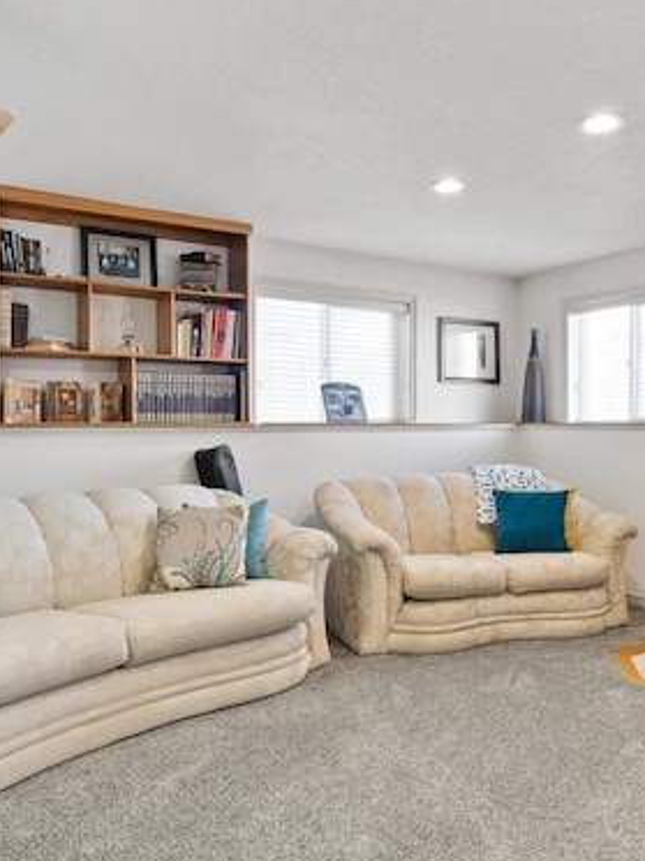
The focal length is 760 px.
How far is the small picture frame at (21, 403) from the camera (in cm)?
398.8
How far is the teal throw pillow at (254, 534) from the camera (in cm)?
366.8
